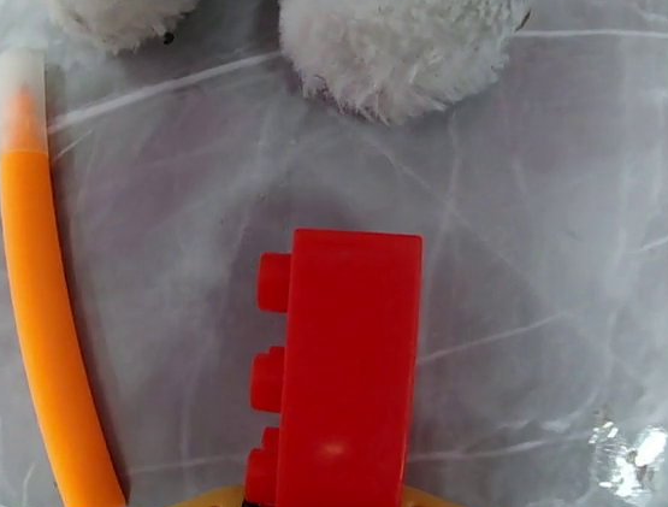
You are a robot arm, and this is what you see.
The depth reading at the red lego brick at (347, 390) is 72 mm.
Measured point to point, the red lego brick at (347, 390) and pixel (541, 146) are 69 mm apart.
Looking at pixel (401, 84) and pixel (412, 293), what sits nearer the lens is pixel (412, 293).
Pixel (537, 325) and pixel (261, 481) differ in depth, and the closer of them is pixel (261, 481).
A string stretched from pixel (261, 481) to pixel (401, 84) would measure 75 mm.
